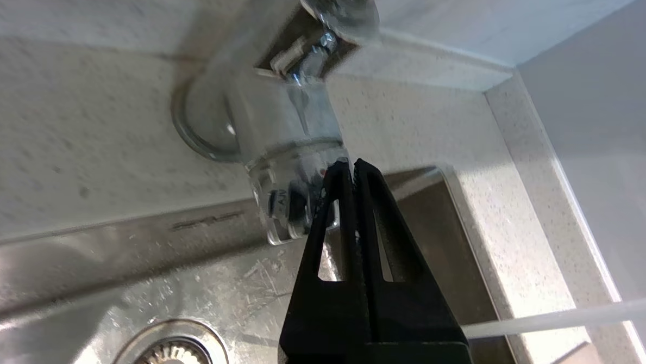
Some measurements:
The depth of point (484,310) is 373 mm.
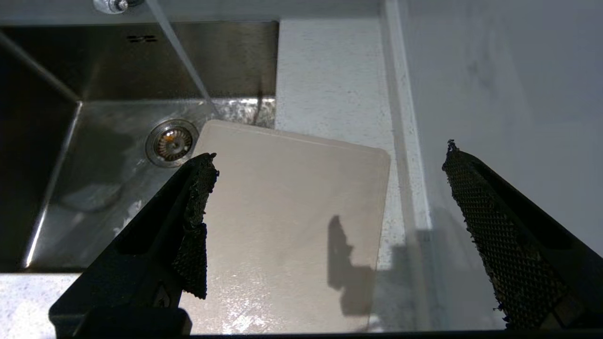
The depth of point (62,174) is 619 mm.
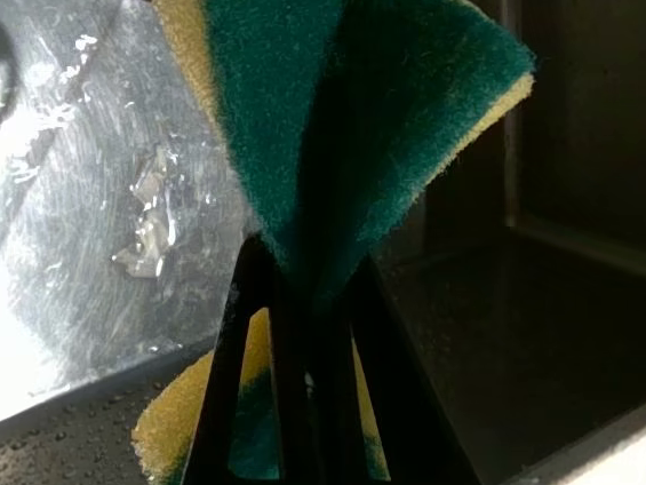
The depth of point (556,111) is 545 mm.
